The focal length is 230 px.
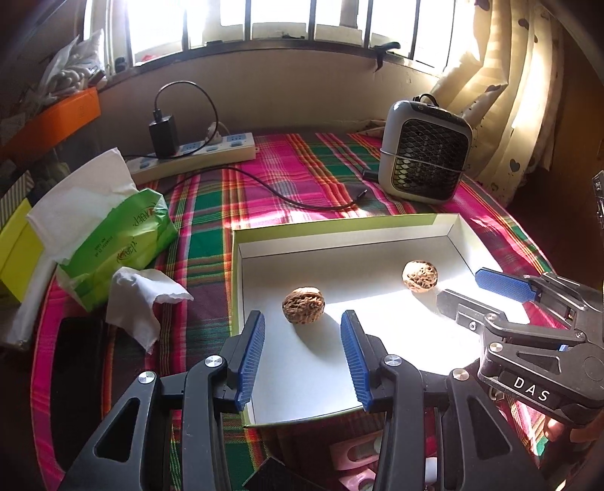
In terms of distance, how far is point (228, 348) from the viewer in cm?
8.6

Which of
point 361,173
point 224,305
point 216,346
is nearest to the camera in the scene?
point 216,346

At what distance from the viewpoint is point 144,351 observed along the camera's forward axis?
143 millimetres

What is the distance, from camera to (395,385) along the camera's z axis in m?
0.064

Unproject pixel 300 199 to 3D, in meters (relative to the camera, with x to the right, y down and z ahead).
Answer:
(-0.001, -0.069, 0.272)

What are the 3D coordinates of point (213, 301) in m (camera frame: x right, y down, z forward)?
(-0.071, 0.037, 0.178)

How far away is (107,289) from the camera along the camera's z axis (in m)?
0.150

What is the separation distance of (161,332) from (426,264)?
0.225 meters

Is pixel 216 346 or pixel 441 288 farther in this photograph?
pixel 441 288

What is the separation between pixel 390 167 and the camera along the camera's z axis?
254mm

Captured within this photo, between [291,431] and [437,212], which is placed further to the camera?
[437,212]

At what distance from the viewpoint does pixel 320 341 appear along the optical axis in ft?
0.521

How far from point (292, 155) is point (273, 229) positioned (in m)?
0.228

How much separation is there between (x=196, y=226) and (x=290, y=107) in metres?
0.383

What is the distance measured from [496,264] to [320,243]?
7.02 inches

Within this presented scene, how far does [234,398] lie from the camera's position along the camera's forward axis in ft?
0.210

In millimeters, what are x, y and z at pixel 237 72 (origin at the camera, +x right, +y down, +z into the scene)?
(-135, -389, 364)

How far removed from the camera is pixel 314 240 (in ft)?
0.676

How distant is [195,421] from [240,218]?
8.59 inches

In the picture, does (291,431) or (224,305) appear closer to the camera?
(291,431)

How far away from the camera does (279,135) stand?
0.434 m

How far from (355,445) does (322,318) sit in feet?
0.318

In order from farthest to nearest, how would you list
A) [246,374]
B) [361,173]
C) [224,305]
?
[361,173] > [224,305] > [246,374]
